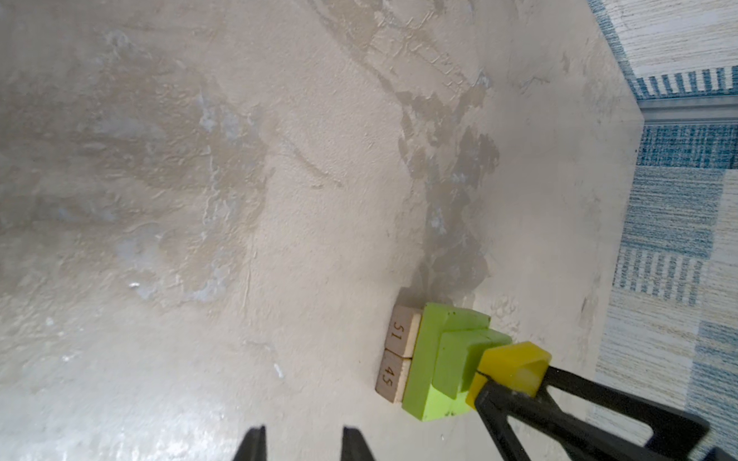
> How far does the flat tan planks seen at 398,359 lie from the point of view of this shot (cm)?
About 23.2 centimeters
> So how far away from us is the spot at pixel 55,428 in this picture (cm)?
About 11.0 centimeters
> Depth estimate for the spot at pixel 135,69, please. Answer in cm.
About 10.9 centimeters
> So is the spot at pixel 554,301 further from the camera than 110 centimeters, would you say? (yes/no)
No
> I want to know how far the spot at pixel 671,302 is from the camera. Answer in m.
About 0.675 meters
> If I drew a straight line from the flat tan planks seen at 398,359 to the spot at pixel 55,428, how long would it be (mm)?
About 169 millimeters
